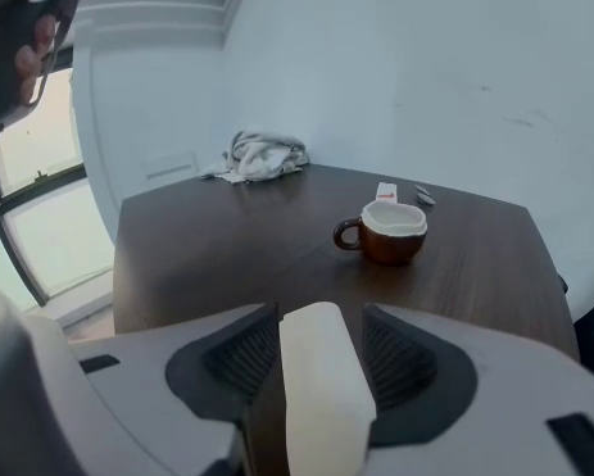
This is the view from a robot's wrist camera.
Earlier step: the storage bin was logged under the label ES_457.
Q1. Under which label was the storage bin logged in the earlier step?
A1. ES_457

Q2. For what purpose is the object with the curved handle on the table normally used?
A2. Drinking beverages

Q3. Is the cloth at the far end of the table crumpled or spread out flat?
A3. Crumpled

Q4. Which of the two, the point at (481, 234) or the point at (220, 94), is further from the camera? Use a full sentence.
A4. Looking at the point at (481, 234) and the point at (220, 94), the one further back is the point at (220, 94).

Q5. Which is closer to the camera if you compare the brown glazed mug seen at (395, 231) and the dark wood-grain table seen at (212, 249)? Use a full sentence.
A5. When the brown glazed mug seen at (395, 231) and the dark wood-grain table seen at (212, 249) are compared by distance to the camera, the closer is the brown glazed mug.

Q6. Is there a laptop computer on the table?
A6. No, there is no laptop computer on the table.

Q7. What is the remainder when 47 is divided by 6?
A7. 5

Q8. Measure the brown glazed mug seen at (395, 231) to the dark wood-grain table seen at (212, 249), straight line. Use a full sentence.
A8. The direct distance between the brown glazed mug seen at (395, 231) and the dark wood-grain table seen at (212, 249) works out to 32cm.

